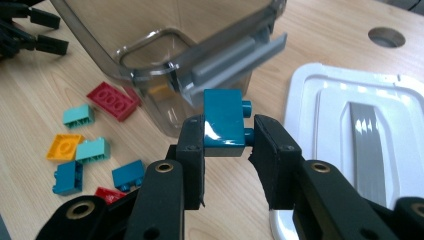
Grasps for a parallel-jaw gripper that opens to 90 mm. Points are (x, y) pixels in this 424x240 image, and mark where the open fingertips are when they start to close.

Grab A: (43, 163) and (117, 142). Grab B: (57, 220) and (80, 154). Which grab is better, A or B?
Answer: A

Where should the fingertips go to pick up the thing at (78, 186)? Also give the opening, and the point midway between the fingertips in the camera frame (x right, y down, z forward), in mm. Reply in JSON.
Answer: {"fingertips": [[56, 206], [85, 130]], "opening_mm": 88, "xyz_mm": [-156, 51, 243]}

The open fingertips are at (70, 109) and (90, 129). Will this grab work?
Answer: Yes

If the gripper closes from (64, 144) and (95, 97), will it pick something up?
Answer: No

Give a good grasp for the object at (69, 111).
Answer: [[59, 115], [103, 122]]

